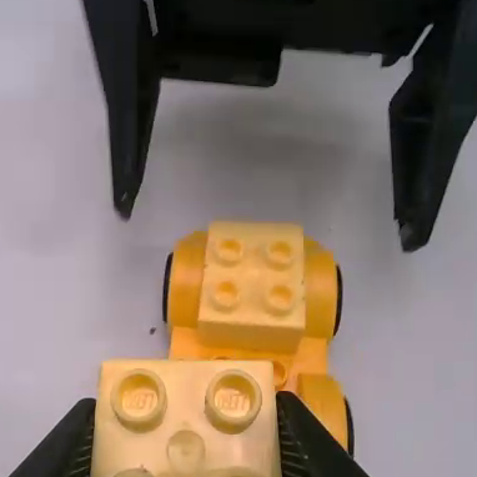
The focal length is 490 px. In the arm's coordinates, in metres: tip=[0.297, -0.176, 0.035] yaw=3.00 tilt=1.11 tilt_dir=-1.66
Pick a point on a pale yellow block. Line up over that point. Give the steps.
Pale yellow block: pixel (186, 441)
Spot straight below the gripper: (186, 422)
Gap right in the image ≈ 0.001 m
Gap up in the image ≈ -0.007 m
Image right, in the arm's axes = (cos(yaw), sin(yaw)) = (cos(3.00), sin(3.00)) = (-0.990, 0.141)
Image up, in the arm's axes = (-sin(yaw), cos(yaw)) = (-0.141, -0.990)
Move = gap right × image right + gap up × image up = 0.001 × (-0.990, 0.141) + (-0.007) × (-0.141, -0.990) = (0.000, 0.007) m
Goal = tip + move = (0.297, -0.176) + (0.000, 0.007) = (0.297, -0.169) m
Distance to move = √(0.000² + 0.007²) = 0.007 m
Lined up already (within 0.02 m)? 0.007 < 0.02, so yes
